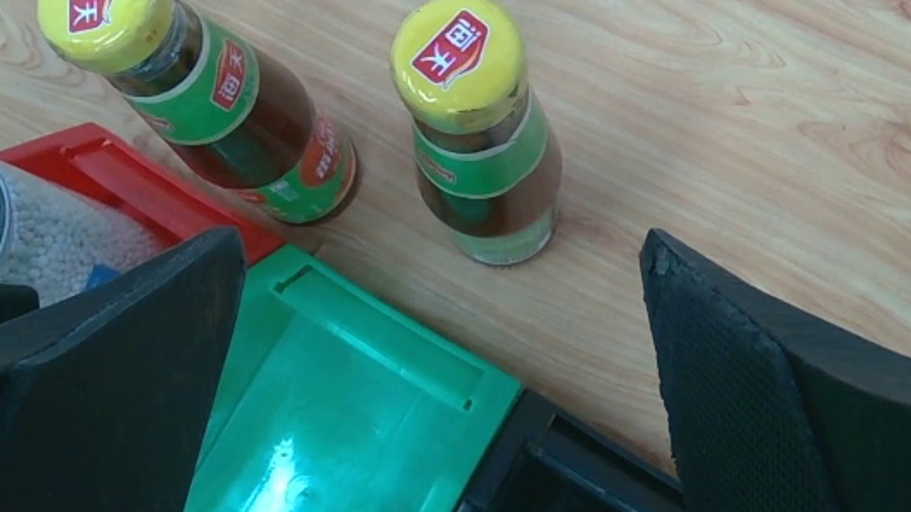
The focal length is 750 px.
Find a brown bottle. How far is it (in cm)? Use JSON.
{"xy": [488, 153], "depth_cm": 20.1}
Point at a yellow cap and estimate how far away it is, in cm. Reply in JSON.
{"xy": [106, 4], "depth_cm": 19.0}
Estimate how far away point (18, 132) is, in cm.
39.8
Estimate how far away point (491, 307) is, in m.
0.344
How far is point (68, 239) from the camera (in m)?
0.267
